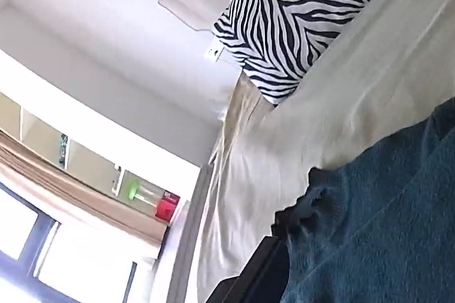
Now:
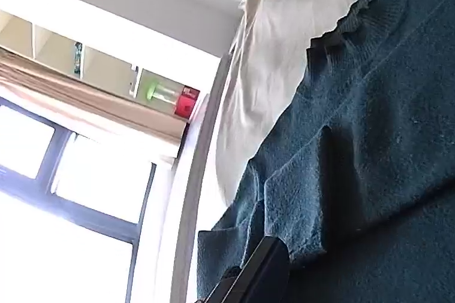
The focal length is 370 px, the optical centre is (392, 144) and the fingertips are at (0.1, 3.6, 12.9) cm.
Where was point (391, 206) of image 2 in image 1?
out of view
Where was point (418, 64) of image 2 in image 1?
[352, 273]
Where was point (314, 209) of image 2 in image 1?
out of view
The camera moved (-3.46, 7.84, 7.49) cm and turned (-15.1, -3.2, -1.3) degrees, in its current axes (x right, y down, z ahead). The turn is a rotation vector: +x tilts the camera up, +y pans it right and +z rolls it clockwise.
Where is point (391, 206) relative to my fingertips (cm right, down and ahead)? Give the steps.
Same point in image 1: out of view, so can't triangulate
Depth ≈ 21.0 cm
Right of the camera = (x − centre x) × depth / focal length = (391 − 392) × 21.0 / 370 = -0.1 cm
Down from the camera = (y − centre y) × depth / focal length = (206 − 144) × 21.0 / 370 = 3.5 cm
From the fingertips = (right, down, depth) − fingertips = (-0.1, 3.5, 21.0) − (0.1, 3.6, 12.9) = (-0.2, -0.1, 8.1) cm
Is that point where the fingertips would close? no
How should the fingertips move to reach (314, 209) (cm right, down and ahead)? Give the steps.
Same point in image 1: out of view, so can't triangulate
Depth ≈ 25.7 cm
Right of the camera = (x − centre x) × depth / focal length = (314 − 392) × 25.7 / 370 = -5.4 cm
Down from the camera = (y − centre y) × depth / focal length = (209 − 144) × 25.7 / 370 = 4.5 cm
From the fingertips = (right, down, depth) − fingertips = (-5.4, 4.5, 25.7) − (0.1, 3.6, 12.9) = (-5.5, 0.9, 12.8) cm
Is that point where the fingertips would close? no
